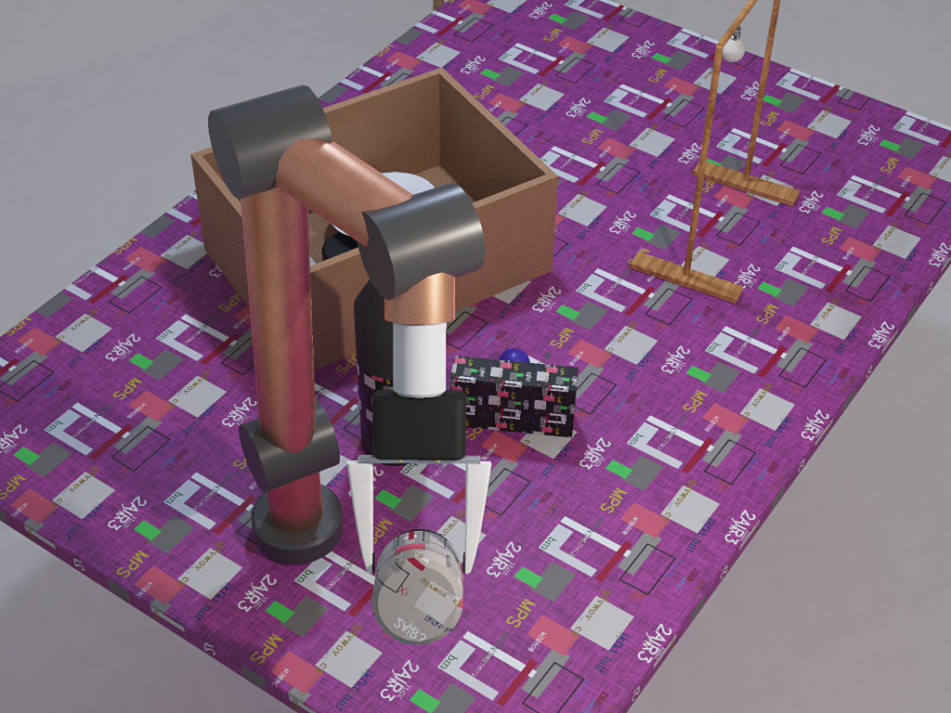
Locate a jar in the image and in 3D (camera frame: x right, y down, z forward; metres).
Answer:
[418,588], at (-0.051, 0.207, 1.372)

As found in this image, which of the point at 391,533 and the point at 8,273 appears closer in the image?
the point at 391,533

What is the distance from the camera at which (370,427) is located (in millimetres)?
1887

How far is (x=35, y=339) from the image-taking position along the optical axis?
2073 mm

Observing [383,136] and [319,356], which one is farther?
[383,136]

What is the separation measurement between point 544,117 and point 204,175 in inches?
24.46

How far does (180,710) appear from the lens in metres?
2.567

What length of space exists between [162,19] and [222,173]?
280.3 centimetres

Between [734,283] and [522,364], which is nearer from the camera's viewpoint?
[522,364]

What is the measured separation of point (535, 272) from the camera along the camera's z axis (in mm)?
2166

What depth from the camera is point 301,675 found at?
170.1 centimetres

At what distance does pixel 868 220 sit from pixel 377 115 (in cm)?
74.0

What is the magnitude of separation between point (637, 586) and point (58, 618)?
1302 millimetres

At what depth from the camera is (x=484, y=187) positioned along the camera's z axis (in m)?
2.247

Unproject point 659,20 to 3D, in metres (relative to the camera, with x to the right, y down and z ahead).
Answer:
(0.318, -0.579, 2.650)

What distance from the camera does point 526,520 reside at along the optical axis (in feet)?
6.107

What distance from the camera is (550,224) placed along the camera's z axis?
2.119 metres

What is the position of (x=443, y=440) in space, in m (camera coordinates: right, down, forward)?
(-0.029, 0.076, 1.385)
